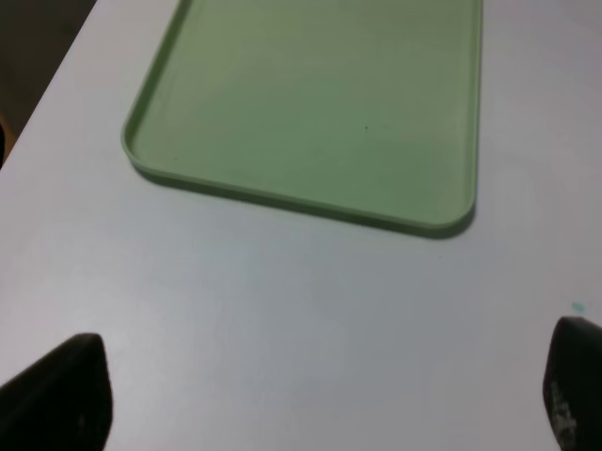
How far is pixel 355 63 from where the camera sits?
0.496m

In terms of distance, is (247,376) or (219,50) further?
(219,50)

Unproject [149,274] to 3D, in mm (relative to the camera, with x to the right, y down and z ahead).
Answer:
(-102, 34, 381)

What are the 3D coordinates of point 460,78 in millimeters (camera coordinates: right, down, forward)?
(136, -126, 496)

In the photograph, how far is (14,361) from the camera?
1.133ft

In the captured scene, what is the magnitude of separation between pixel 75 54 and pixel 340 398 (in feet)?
1.149

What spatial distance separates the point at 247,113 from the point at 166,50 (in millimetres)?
96

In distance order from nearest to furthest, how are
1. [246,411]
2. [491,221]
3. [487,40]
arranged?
[246,411]
[491,221]
[487,40]

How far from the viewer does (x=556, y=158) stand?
0.461 metres

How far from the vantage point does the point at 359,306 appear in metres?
0.381

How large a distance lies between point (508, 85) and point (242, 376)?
1.108 feet

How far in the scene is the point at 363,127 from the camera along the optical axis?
0.459 m

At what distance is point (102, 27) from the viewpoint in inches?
19.58

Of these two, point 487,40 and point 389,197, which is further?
point 487,40

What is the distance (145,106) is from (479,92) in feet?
0.911

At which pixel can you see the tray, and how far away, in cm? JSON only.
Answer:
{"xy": [311, 113], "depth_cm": 46.3}

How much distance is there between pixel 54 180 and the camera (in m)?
0.413

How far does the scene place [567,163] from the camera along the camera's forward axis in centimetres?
45.8
